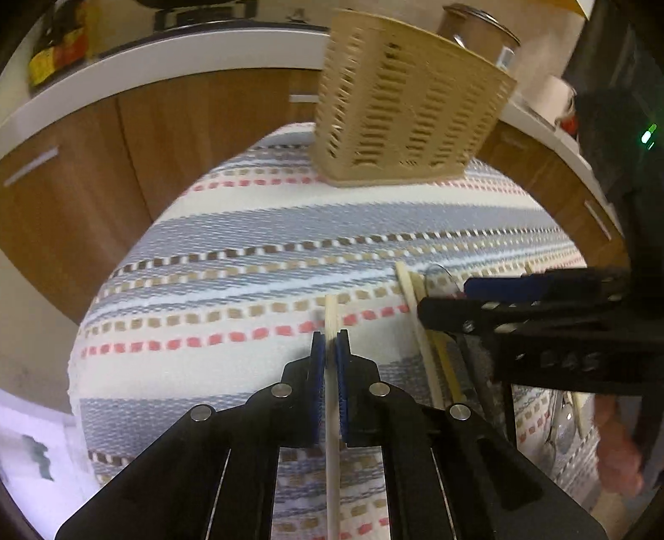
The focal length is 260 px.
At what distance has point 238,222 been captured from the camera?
7.17 inches

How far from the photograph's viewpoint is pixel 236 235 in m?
0.176

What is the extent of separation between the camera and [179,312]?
0.454ft

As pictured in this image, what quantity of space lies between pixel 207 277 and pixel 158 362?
0.064m

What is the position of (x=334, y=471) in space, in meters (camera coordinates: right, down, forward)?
(0.001, 0.101, 0.101)

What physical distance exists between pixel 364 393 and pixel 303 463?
7.0 centimetres

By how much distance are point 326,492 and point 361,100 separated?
244 millimetres

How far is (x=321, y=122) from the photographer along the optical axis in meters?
0.197

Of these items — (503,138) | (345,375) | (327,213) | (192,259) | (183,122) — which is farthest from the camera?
(503,138)

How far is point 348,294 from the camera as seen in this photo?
16.9cm

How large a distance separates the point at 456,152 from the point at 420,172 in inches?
2.03

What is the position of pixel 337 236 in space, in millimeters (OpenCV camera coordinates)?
(4, -25, 193)

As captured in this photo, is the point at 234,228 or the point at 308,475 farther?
the point at 234,228

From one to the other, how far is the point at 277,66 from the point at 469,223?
0.283 m

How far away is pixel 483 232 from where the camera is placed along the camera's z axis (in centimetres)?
23.7

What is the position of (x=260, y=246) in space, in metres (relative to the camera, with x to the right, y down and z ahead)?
(-0.050, -0.016, 0.175)

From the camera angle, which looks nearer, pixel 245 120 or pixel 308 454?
pixel 308 454

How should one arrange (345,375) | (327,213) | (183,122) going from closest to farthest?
(345,375) → (327,213) → (183,122)

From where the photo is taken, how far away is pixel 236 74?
229 millimetres

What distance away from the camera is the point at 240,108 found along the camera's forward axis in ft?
0.910

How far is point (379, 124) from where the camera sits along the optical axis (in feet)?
0.580

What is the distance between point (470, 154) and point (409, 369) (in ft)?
0.812

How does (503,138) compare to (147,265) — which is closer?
(147,265)
